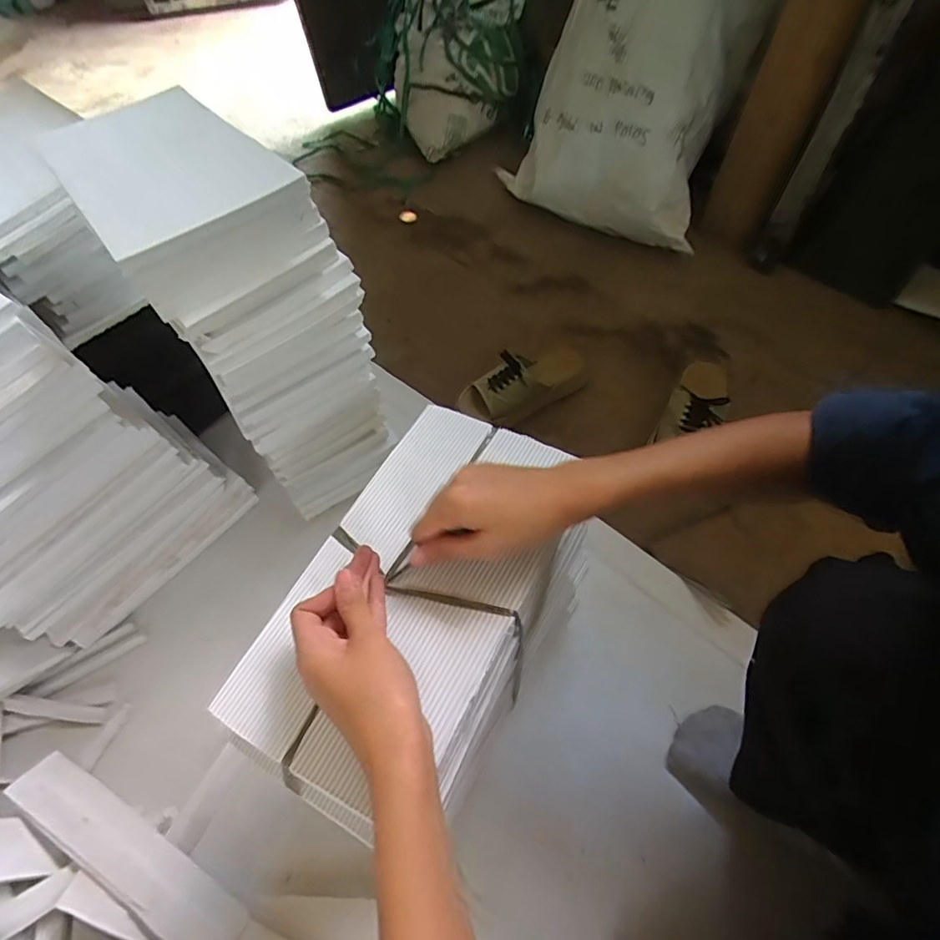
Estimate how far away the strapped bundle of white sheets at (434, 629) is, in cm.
37.2
